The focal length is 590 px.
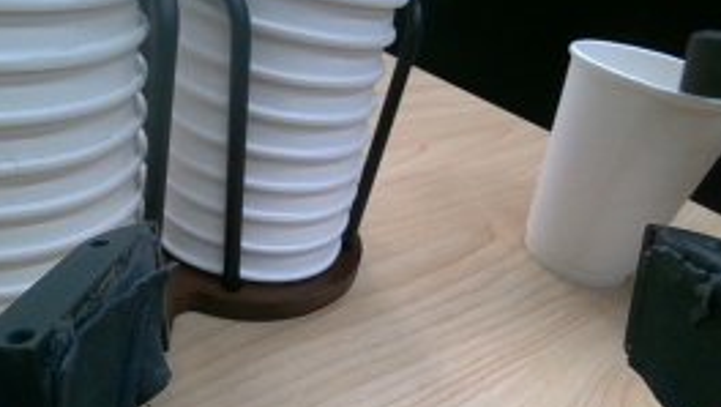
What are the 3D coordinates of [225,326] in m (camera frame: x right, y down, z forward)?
(-0.054, 0.049, 0.232)

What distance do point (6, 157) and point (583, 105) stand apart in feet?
0.789

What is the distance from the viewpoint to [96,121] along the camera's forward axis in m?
0.156

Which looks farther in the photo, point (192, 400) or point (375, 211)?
point (375, 211)

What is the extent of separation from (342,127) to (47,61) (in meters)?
0.110

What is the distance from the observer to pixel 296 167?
0.222 metres

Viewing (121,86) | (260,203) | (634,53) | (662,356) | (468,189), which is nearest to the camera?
(662,356)

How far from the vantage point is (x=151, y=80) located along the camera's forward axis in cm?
17.3

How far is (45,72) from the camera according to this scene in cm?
13.9

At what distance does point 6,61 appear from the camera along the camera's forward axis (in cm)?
13.0

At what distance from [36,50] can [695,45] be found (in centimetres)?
22.2

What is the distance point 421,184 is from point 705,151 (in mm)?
163

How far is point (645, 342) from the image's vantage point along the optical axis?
98mm

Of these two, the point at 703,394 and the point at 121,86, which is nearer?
the point at 703,394

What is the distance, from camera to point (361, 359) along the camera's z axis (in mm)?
233

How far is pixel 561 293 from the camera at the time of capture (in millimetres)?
306

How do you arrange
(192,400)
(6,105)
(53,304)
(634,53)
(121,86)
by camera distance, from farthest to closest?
(634,53) > (192,400) > (121,86) > (6,105) > (53,304)

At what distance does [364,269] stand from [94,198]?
15.0 centimetres

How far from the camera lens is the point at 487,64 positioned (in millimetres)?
1339

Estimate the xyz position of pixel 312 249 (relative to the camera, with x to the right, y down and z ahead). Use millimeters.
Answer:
(-20, 20, 247)

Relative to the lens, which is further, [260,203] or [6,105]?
[260,203]

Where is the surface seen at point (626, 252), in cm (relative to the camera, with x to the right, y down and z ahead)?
(13.6, 2.6, 30.7)

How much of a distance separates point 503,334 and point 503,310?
0.063ft
